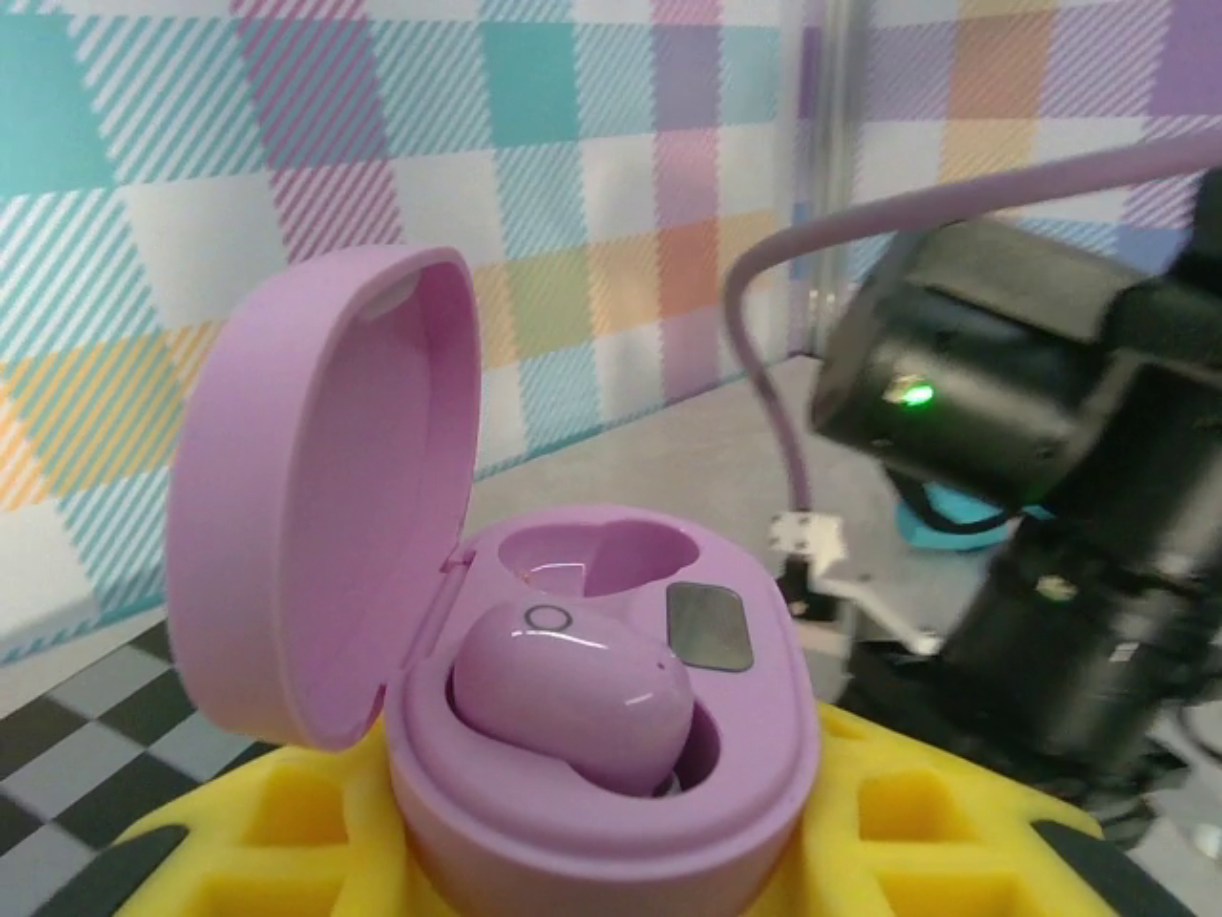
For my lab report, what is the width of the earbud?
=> It measures about 1.3 centimeters.
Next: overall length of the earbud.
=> I'd guess 2.0 centimeters.
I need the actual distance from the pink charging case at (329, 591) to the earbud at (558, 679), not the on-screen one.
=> That's roughly 2.8 centimeters.
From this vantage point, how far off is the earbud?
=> Around 6.0 centimeters.
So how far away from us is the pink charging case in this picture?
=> It's 7.4 centimeters away.
